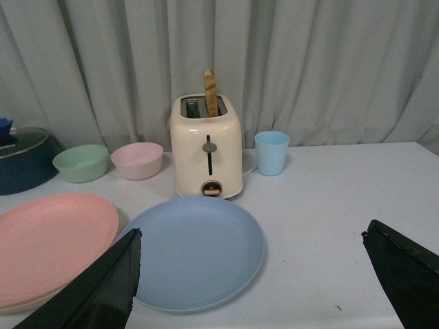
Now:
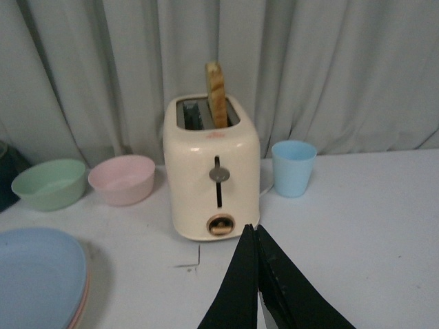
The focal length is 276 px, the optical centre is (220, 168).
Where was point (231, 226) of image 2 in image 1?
[219, 190]
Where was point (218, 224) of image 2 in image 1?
[209, 187]
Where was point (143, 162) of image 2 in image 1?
[154, 148]
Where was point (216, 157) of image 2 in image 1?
[208, 135]
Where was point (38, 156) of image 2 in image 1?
[70, 142]
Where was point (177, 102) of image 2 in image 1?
[181, 99]
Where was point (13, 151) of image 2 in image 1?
[51, 138]
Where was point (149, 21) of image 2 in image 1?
[161, 38]
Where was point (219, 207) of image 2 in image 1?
[210, 174]
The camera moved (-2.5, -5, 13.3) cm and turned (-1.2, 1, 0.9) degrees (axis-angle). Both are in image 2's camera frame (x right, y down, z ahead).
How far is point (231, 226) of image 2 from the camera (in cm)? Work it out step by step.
Match in image 1: (219, 190)
Lens distortion: small
Without the rotation = (219, 190) rotated by (1.2, -1, -0.9) degrees = (214, 184)
Disparity in y = 184 − 226 = -42 px
Pixels from centre = 184 − 168 = 16 px
Depth = (focal length × move down − pixels from centre × move ahead) ÷ disparity = (276 × (-5) − 16 × 13.3) ÷ (-42) = (-1380 − 212.8) ÷ (-42) = -1592.8 ÷ (-42) = 37.9 cm
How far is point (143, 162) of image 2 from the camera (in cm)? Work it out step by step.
Match in image 1: (154, 148)
Lens distortion: small
Without the rotation = (154, 148) rotated by (1.2, -1, -0.9) degrees = (148, 143)
Disparity in y = 143 − 162 = -19 px
Pixels from centre = 143 − 168 = -25 px
Depth = (focal length × move down − pixels from centre × move ahead) ÷ disparity = (276 × (-5) − (-25) × 13.3) ÷ (-19) = (-1380 − (-332.5)) ÷ (-19) = -1047.5 ÷ (-19) = 55.1 cm
